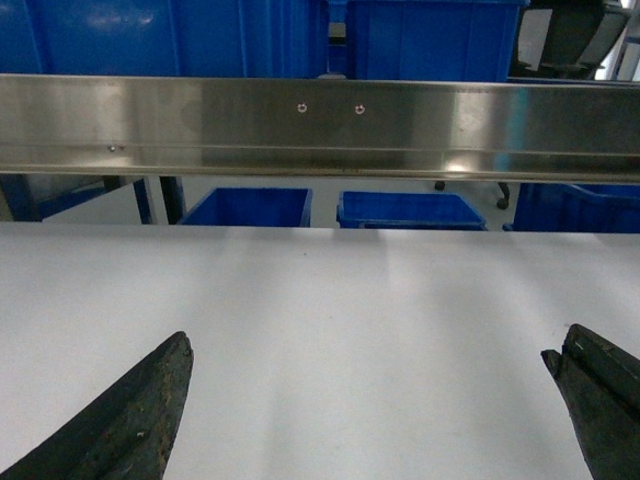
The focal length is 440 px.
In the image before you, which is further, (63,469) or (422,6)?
(422,6)

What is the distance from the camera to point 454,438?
0.979 feet

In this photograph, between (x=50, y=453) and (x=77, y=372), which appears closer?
(x=50, y=453)

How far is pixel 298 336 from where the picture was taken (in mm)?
392

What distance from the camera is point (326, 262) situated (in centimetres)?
49.4

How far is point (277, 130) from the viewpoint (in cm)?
45.8

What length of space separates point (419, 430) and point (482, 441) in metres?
0.04

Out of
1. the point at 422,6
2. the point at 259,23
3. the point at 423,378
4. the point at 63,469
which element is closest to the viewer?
the point at 63,469

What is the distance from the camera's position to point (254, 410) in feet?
1.06

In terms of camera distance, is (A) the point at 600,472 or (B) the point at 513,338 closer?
(A) the point at 600,472

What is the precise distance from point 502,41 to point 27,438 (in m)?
0.98

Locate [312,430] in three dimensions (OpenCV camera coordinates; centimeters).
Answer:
(-0.5, 13.3, 30.7)

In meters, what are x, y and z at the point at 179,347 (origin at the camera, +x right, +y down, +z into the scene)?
(-0.029, 0.023, 0.093)

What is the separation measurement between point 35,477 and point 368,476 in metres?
0.25

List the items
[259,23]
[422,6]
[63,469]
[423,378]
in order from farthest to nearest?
[422,6] → [259,23] → [423,378] → [63,469]

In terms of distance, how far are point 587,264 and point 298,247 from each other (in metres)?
0.33

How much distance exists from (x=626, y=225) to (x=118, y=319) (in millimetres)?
846

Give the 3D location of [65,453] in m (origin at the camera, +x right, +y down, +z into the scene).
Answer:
(-0.038, 0.032, 0.067)

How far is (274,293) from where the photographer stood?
445 mm

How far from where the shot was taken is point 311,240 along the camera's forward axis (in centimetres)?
53.6

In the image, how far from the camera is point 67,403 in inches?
13.09

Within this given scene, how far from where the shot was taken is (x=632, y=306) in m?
0.43
